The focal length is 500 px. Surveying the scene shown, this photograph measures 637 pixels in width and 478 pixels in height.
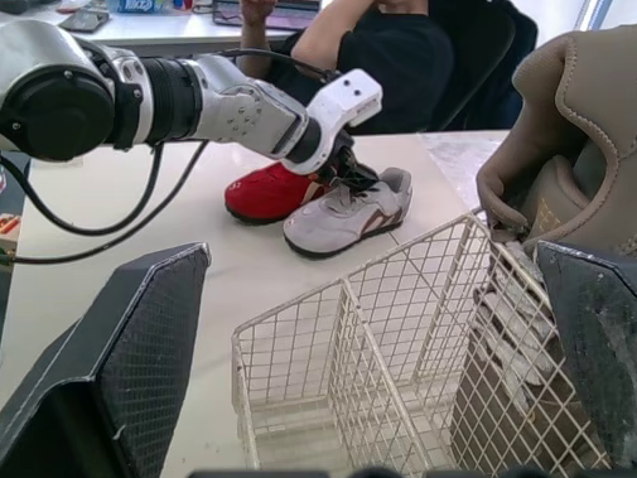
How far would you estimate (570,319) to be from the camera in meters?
0.086

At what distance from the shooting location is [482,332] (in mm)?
296

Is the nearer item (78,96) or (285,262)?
(78,96)

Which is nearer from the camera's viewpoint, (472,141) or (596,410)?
(596,410)

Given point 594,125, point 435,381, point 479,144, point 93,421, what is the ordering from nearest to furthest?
point 93,421, point 594,125, point 435,381, point 479,144

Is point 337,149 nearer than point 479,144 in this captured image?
Yes

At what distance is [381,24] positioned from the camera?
3.363 ft

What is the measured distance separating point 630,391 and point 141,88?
13.38 inches

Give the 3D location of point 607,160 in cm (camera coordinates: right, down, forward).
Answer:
(11.4, -3.1, 18.9)

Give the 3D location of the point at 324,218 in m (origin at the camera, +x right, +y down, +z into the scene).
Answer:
(0.007, -0.022, 0.529)

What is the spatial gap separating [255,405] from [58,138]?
23.0 cm

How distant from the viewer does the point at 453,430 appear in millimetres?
341

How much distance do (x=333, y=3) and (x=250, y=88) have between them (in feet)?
2.138

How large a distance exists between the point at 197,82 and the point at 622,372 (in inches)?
14.08

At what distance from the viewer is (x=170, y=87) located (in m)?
0.357

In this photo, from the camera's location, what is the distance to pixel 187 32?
125.6 cm

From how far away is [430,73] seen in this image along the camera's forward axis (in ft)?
3.223

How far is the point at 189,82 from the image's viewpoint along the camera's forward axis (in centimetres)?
36.8

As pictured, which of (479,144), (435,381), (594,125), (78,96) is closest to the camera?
(594,125)

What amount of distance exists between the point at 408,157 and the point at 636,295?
0.692 metres

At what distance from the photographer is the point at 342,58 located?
0.969 meters

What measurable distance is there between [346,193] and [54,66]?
12.68 inches

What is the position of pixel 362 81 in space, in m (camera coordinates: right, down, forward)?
(0.045, -0.160, 0.501)
